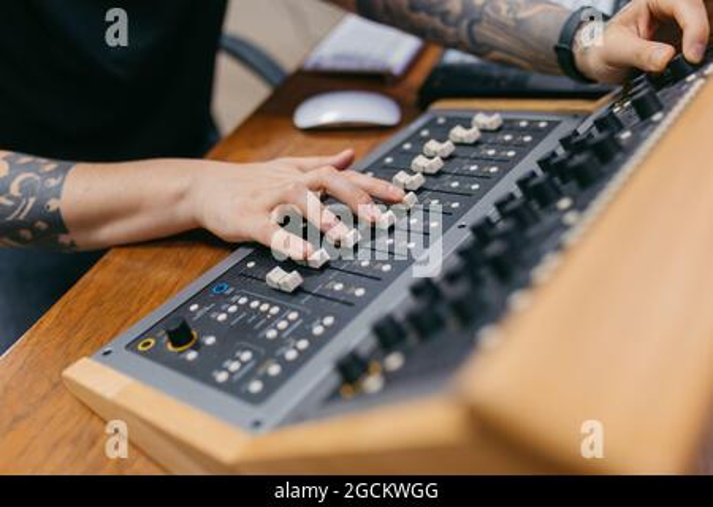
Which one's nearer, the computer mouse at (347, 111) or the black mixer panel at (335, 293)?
That would be the black mixer panel.
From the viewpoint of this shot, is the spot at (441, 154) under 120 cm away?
yes
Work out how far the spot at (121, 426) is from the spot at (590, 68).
It comes to 50.2 cm.
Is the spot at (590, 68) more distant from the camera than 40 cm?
yes
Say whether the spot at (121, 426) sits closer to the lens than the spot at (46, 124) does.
yes
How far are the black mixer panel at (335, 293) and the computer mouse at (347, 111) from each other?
Looks like 32.5 cm.
